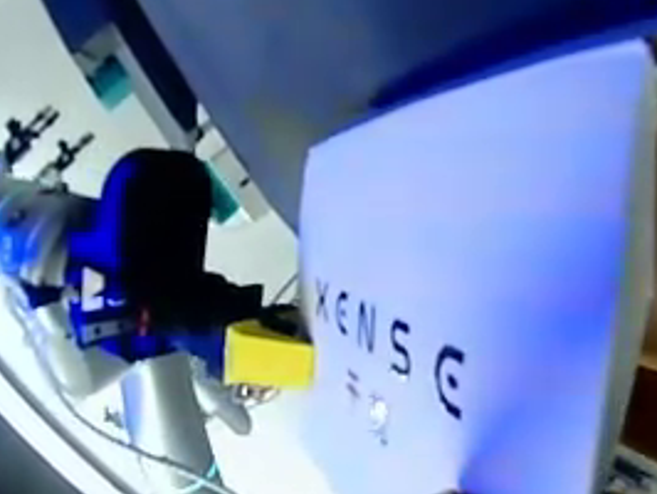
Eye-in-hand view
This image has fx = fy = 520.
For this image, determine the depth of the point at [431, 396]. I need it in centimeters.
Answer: 13.2 centimeters.
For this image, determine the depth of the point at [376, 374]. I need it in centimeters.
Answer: 16.7 centimeters.
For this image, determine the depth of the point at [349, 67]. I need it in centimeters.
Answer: 24.2 centimeters.
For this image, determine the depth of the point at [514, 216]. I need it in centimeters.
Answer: 9.8 centimeters.
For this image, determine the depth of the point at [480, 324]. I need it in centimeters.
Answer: 11.0 centimeters.
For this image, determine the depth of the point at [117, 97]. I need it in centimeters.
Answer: 206.8 centimeters.
